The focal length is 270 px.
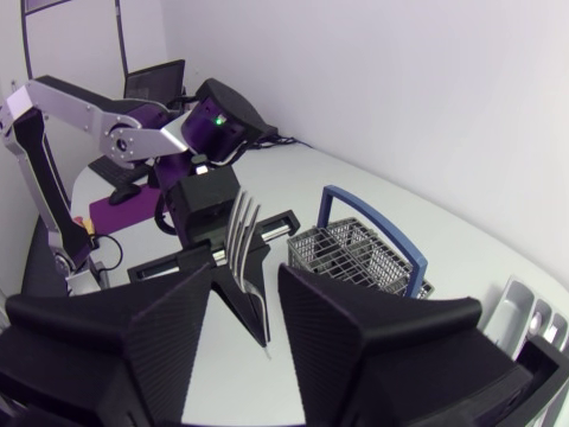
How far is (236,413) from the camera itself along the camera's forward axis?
0.309 metres

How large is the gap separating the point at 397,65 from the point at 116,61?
8.546 feet

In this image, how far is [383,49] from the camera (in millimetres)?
684

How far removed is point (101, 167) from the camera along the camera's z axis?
1.021 meters

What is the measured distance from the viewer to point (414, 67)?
63.7 cm

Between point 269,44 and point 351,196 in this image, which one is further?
point 269,44

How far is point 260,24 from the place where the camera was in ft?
3.440

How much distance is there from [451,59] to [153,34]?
274.0 cm

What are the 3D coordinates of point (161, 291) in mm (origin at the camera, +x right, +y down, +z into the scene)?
(-30, 20, 60)

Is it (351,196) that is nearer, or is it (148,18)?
(351,196)

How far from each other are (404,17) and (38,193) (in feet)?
3.185

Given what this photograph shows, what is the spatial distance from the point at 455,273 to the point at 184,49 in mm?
2343

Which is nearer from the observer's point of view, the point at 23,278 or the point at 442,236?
the point at 442,236

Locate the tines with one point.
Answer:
[243, 237]

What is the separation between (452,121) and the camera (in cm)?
62.1

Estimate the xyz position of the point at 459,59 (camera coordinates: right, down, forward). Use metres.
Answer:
(0.483, -0.388, 0.516)

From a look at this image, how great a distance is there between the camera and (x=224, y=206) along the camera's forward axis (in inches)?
7.65

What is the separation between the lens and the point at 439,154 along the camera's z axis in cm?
69.9
